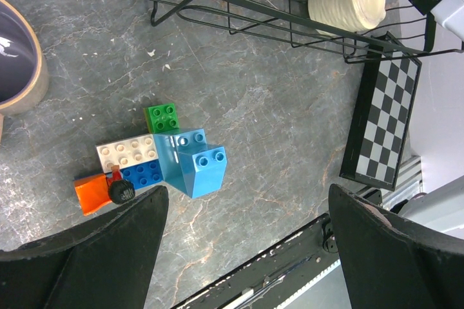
forward reach from fingertips to the cream mug seen at [9, 65]: 17 cm
the cream mug seen at [9, 65] side relative to gripper (left/right): left
